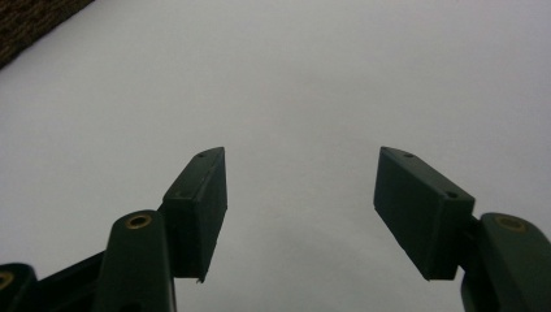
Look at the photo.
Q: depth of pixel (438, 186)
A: Close to 73 millimeters.
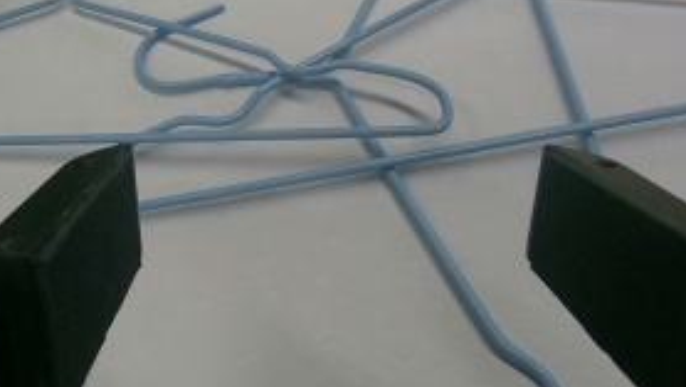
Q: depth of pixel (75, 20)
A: Close to 275 millimeters.
